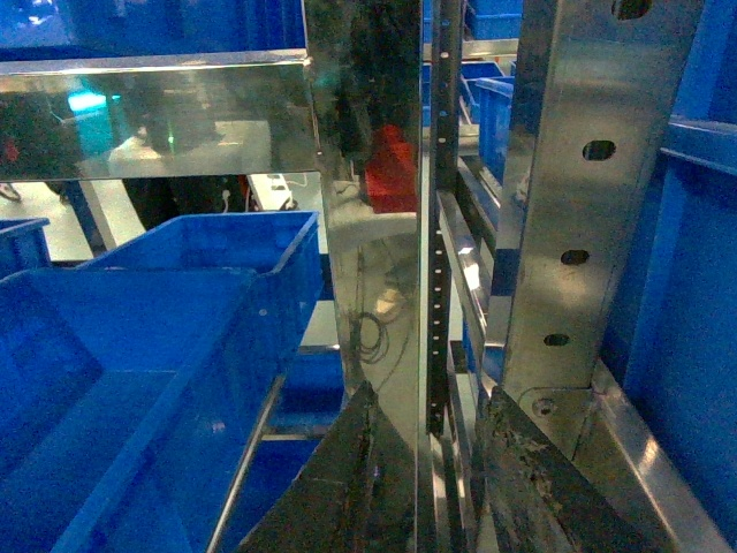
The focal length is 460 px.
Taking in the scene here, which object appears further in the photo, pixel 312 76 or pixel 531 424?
pixel 312 76

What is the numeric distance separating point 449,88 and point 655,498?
2.446 feet

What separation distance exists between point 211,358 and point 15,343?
344 mm

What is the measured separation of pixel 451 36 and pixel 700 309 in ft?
2.31

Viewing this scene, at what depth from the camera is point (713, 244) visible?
208 mm

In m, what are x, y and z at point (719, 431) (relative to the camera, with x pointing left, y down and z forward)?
(-0.154, 0.066, 0.208)

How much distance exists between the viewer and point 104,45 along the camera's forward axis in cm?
21.8

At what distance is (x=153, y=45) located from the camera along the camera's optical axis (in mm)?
259

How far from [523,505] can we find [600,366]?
255 mm

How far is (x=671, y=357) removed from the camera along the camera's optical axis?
9.69 inches

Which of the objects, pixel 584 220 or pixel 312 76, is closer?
pixel 312 76

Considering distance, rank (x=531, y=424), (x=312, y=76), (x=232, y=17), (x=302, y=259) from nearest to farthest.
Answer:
1. (x=531, y=424)
2. (x=312, y=76)
3. (x=232, y=17)
4. (x=302, y=259)

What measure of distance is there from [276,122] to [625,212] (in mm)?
155

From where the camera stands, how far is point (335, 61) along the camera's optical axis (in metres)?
0.14

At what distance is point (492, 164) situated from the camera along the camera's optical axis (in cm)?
85.2

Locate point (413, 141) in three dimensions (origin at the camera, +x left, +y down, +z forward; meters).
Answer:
(-0.012, -0.050, 0.158)

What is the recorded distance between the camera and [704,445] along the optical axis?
21.9 centimetres

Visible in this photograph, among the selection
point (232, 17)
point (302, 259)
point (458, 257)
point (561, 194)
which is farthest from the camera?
point (302, 259)

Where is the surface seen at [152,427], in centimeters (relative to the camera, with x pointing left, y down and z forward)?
(16.5, 10.3, 33.5)

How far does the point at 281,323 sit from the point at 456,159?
435 mm

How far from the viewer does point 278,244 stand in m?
0.98

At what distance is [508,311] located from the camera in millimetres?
246

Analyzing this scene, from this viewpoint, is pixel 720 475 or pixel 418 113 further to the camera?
pixel 720 475
